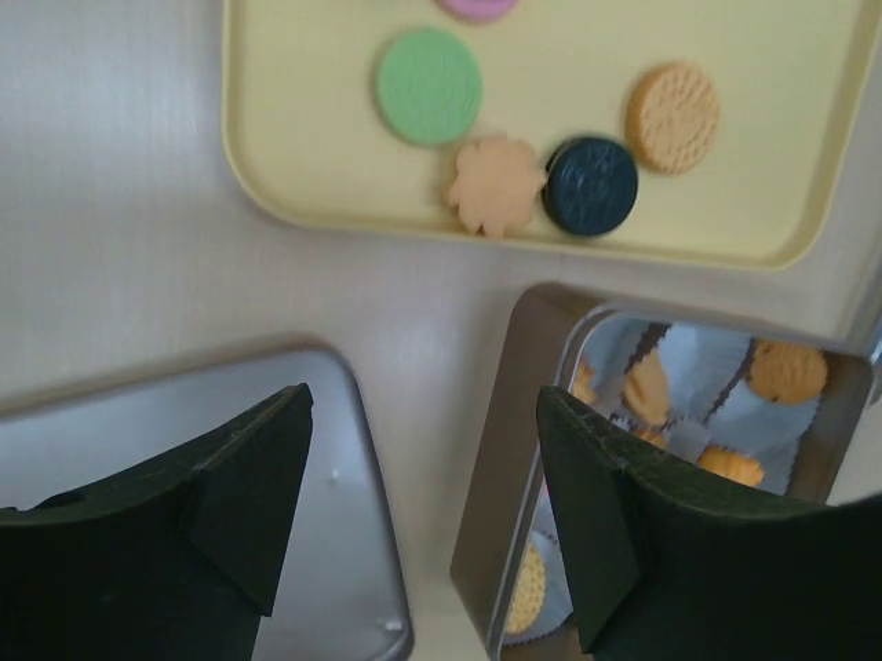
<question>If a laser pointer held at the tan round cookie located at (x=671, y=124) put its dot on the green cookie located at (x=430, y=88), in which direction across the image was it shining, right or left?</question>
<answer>Left.</answer>
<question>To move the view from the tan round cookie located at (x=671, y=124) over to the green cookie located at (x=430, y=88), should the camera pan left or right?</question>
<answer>Left.</answer>
